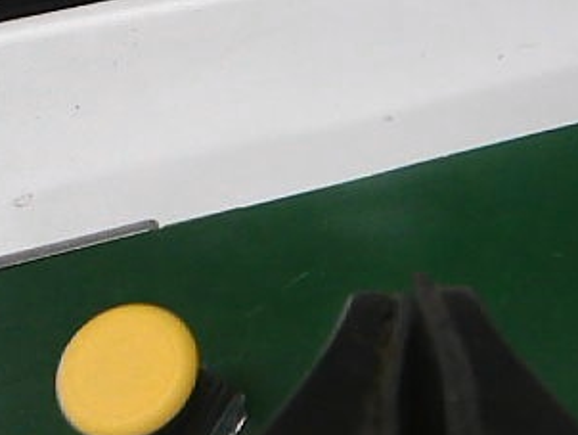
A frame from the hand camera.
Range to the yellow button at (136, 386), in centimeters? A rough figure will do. 27
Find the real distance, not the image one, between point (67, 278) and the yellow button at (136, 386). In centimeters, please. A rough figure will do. 11
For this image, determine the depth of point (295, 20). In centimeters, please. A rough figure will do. 50
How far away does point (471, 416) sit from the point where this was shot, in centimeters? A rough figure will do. 9
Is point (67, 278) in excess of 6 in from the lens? Yep.
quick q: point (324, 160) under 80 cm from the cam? Yep.
